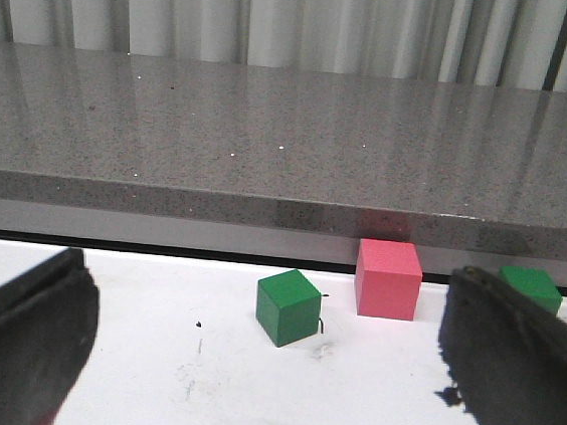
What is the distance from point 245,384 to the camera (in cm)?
45.7

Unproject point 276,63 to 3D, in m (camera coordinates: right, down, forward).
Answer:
(-0.015, -0.346, 1.129)

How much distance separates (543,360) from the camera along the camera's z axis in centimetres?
7.5

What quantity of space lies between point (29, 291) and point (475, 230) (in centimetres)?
54.8

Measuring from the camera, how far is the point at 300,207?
0.569 metres

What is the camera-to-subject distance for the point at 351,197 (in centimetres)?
57.9

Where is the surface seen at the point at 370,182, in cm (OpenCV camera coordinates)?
(10.9, -3.8, 61.7)

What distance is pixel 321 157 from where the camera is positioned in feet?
2.221

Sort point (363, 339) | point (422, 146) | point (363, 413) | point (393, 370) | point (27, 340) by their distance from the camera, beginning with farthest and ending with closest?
point (422, 146) > point (363, 339) > point (393, 370) > point (363, 413) > point (27, 340)

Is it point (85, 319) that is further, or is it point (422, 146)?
point (422, 146)

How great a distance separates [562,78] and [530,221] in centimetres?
71.1

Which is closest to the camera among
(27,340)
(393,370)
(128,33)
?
(27,340)

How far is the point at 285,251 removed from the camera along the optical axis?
605 mm

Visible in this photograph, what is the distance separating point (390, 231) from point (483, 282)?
492mm

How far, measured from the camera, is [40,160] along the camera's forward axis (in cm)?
60.9

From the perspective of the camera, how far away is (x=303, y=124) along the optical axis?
31.16 inches

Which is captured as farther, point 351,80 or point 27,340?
point 351,80

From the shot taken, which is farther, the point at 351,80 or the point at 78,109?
the point at 351,80

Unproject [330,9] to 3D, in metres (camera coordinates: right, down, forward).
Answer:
(0.104, -0.450, 1.071)

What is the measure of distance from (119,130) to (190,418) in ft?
1.452

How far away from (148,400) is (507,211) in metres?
0.431

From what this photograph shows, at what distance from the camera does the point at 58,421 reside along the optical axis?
1.354 ft

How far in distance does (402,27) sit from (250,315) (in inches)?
31.39
